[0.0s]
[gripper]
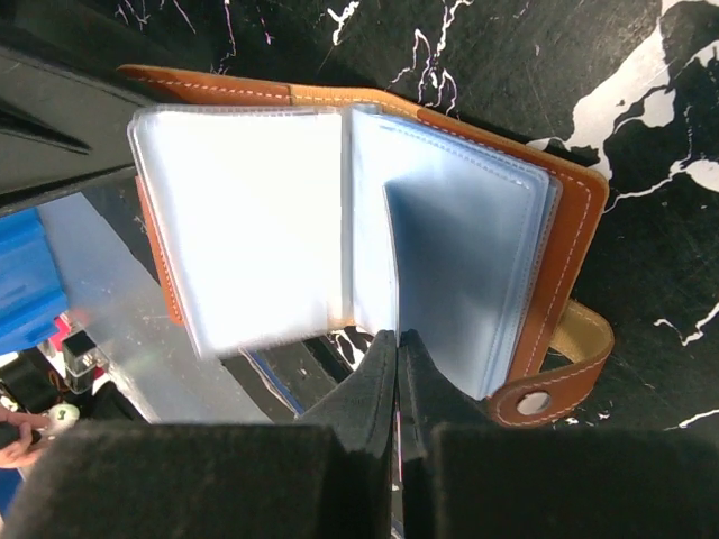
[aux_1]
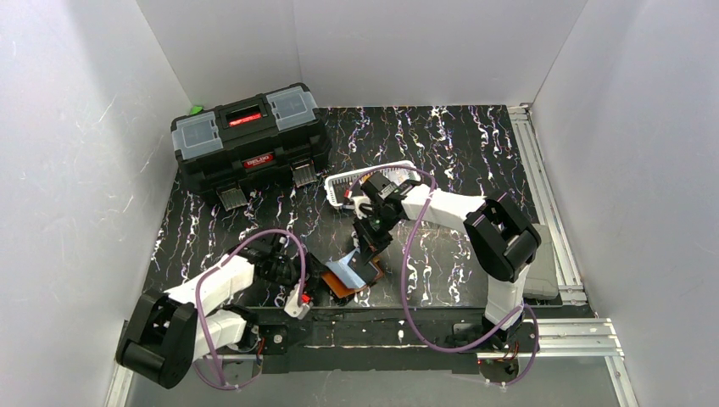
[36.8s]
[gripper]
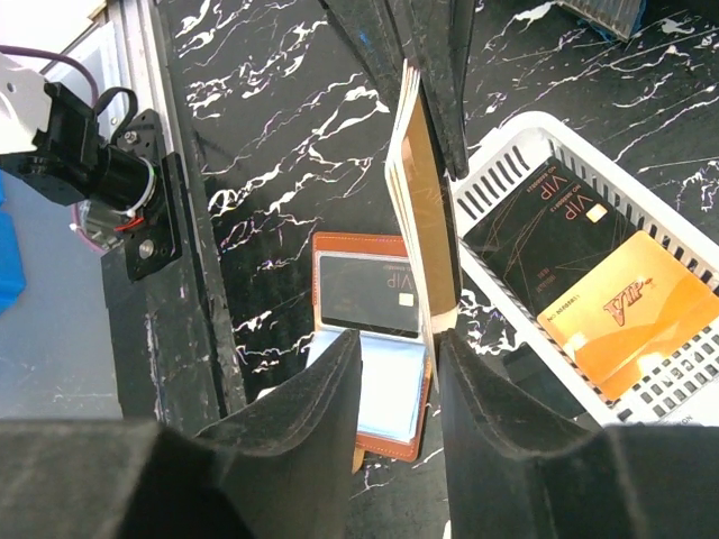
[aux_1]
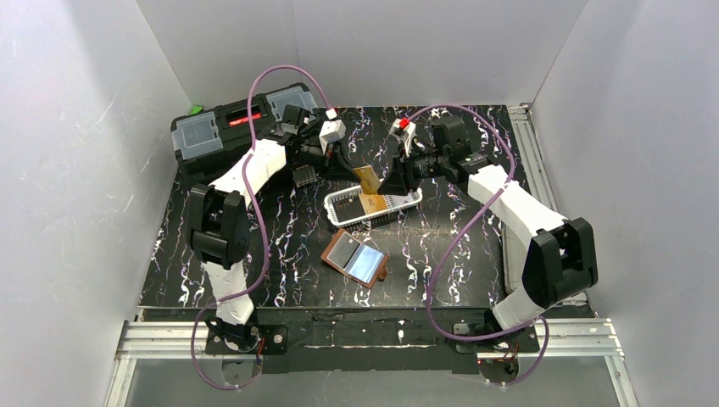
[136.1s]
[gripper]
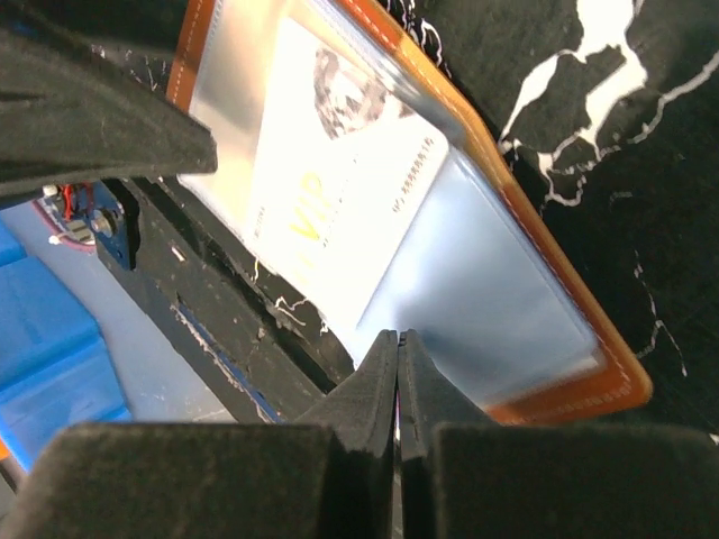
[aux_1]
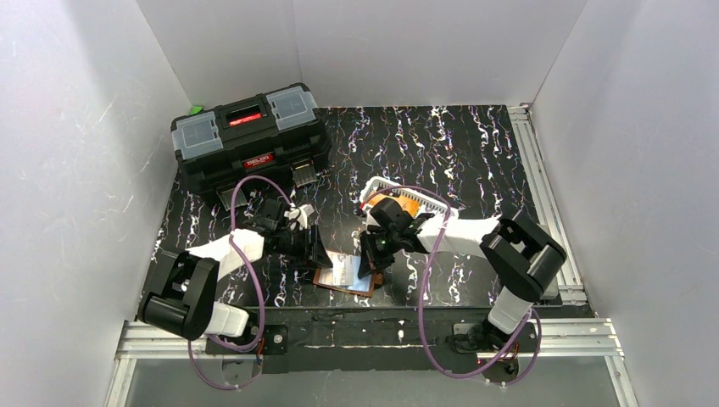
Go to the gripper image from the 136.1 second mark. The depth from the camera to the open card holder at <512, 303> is 5 in.
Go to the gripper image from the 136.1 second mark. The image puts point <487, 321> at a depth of 5 in.
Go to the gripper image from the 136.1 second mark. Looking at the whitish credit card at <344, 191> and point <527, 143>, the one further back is the whitish credit card at <344, 191>.
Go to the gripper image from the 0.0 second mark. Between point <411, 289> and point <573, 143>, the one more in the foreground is point <573, 143>.
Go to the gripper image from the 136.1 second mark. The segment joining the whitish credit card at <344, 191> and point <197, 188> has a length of 3 in.
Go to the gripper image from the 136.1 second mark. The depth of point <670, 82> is 3 in.
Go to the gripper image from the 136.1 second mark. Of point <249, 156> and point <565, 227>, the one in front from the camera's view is point <565, 227>.
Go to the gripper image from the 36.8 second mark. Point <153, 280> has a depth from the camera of 20 in.
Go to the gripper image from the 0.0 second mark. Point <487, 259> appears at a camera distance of 5 in.
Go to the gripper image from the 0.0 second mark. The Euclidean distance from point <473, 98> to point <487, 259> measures 2 in.
